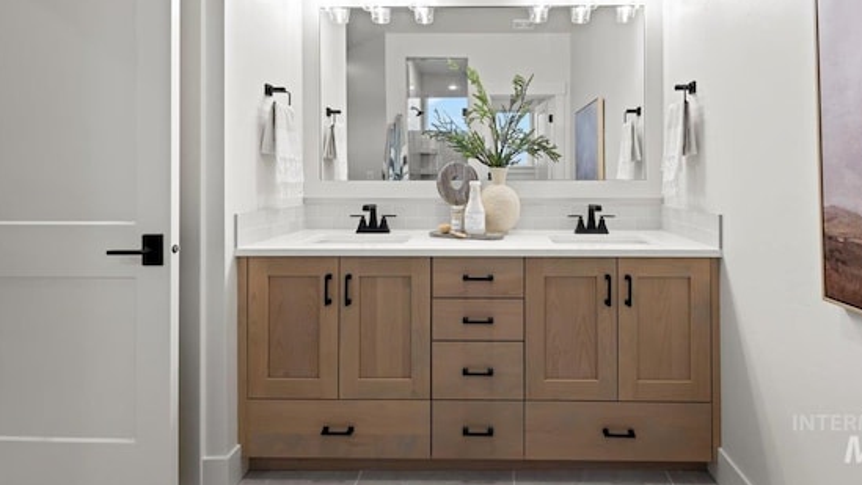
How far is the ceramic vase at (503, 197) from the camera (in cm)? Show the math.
Edge pixels: (496, 167), (505, 235)
Real span ≈ 31.9 cm
Apparent span = √((505 − 496)² + (235 − 167)²) = 69 px
Focal length ≈ 580 px
Distance = focal length × real span ÷ apparent span = 580 × 31.9 ÷ 69 = 268.1 cm
